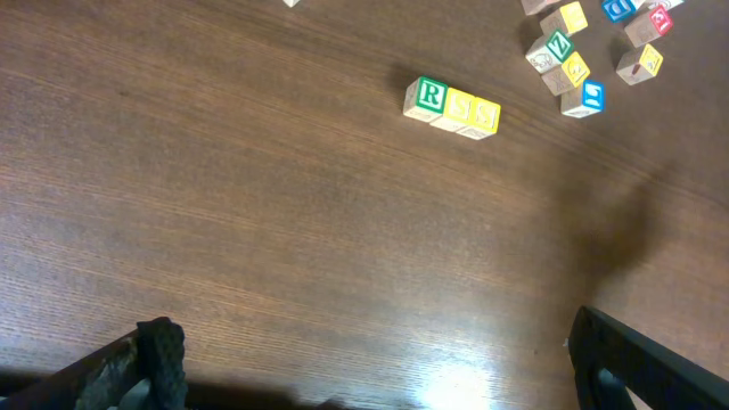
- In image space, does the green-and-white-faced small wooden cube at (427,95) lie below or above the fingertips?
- above
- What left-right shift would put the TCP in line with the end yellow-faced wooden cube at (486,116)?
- right by 12.1 cm
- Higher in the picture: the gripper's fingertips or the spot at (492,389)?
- the gripper's fingertips
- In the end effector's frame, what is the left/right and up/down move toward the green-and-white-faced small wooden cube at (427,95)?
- right by 6.0 cm, up by 1.2 cm
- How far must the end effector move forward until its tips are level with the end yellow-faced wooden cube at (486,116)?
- about 29.7 cm
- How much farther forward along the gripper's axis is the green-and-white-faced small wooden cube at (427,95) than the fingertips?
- about 28.7 cm
